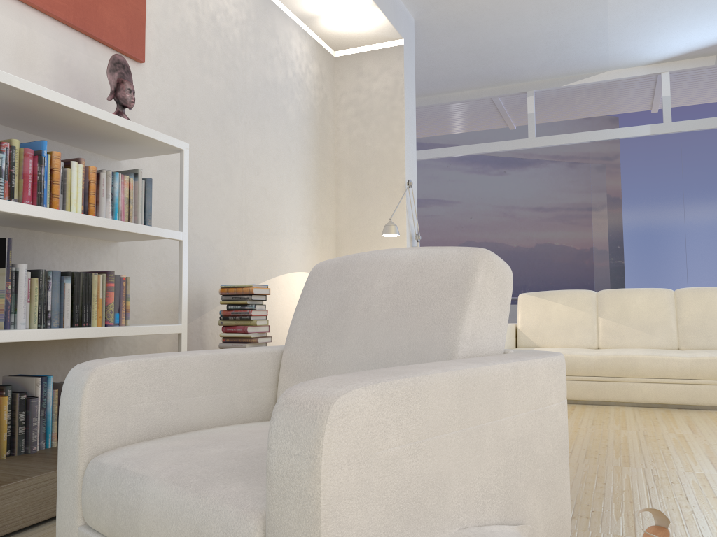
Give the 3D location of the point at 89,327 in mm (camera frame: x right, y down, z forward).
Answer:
(-1104, 243, 2554)

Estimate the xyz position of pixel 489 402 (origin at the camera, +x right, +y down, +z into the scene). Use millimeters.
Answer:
(256, 263, 1217)

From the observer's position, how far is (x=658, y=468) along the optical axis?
2.66 metres

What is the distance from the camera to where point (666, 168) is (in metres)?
7.25

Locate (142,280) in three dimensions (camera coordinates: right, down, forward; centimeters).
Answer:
(-122, 7, 349)

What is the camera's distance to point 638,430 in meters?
3.52

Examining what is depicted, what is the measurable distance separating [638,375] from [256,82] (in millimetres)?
3499

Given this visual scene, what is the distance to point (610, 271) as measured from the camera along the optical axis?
741cm

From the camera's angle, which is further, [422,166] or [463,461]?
[422,166]

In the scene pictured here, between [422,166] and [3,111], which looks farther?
[422,166]

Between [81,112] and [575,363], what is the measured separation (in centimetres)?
360

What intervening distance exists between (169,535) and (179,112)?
3191 millimetres

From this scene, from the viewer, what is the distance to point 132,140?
9.79 feet

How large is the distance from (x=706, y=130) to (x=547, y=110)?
218 centimetres

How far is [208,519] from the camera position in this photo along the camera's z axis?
3.45ft

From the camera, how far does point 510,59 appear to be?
715 centimetres

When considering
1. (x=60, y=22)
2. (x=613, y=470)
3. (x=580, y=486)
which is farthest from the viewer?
(x=60, y=22)

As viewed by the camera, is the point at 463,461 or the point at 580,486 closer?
the point at 463,461

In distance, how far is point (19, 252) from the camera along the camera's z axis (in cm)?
278

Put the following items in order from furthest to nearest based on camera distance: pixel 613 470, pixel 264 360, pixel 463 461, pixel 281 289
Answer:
pixel 281 289, pixel 613 470, pixel 264 360, pixel 463 461

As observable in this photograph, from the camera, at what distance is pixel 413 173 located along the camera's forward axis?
595 centimetres

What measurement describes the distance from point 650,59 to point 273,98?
476 cm

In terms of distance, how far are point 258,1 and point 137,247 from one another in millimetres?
2387
